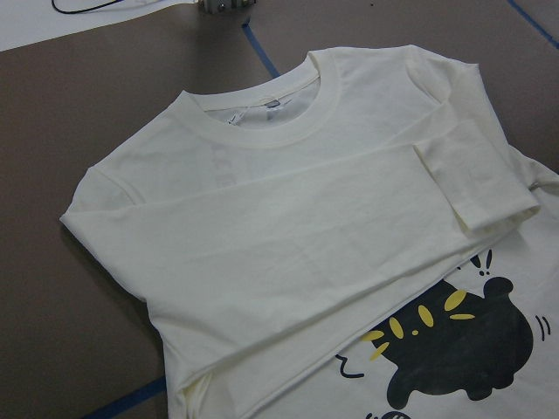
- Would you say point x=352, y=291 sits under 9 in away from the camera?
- No
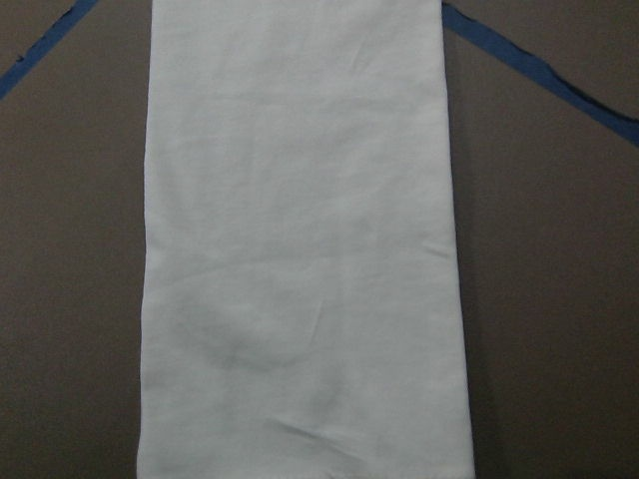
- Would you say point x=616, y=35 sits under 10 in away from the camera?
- Yes
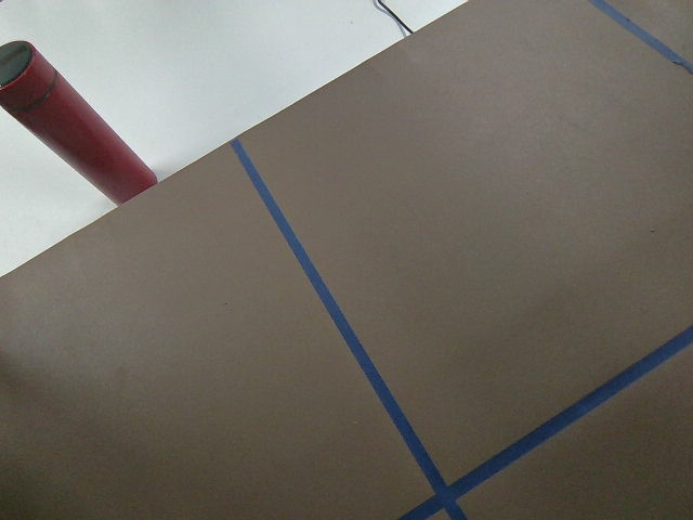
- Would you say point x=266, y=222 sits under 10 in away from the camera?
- No
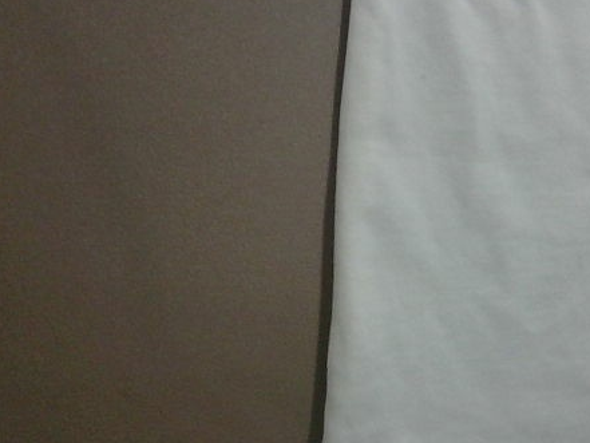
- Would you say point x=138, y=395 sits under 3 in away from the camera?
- No
